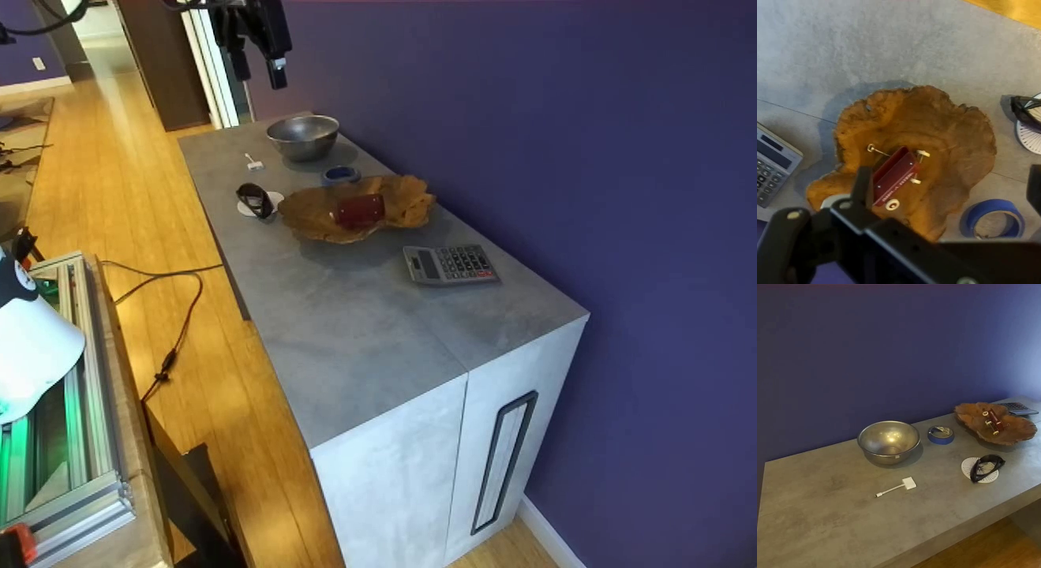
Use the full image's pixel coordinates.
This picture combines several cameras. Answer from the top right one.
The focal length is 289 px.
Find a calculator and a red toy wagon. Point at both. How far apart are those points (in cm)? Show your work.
Calculator: at (758, 161), depth ≈ 45.9 cm
Red toy wagon: at (894, 177), depth ≈ 43.3 cm
Difference in the image plane ≈ 21.7 cm
Depth difference = 45.9 - 43.3 = 2.6 cm
Distance = sqrt(difference in the image plane^2 + depth difference^2) = sqrt(21.7^2 + 2.6^2) = 21.9 cm
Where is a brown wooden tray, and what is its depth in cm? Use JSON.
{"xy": [957, 137], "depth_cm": 43.7}
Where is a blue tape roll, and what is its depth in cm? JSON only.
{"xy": [995, 204], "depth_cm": 50.1}
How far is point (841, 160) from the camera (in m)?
0.43
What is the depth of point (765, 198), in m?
0.50
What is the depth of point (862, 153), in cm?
44.3
